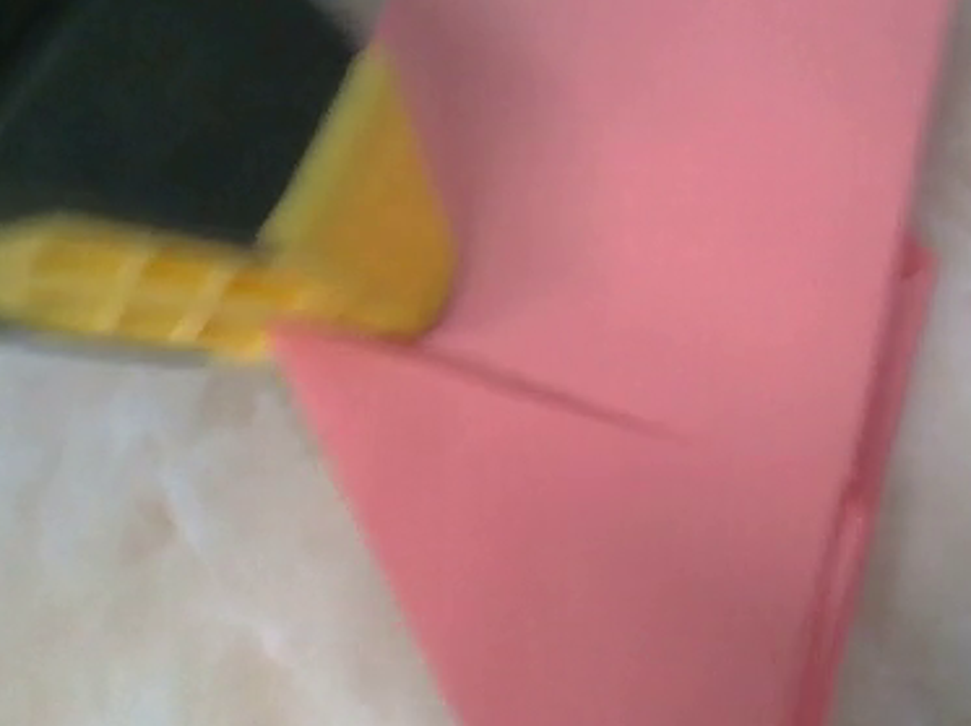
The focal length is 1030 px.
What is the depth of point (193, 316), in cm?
14.8
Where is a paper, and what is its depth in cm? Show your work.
Pixel: (613, 485)
Endpoints: (281, 343), (878, 486)
Apparent size = sqrt((878 - 281)^2 + (486 - 343)^2) = 614 px
True size ≈ 9.8 cm
Distance from the camera = focal length * true size / apparent size = 1030 * 9.8 / 614 = 16.4 cm
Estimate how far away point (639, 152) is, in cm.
17.8
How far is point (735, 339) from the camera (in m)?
0.165
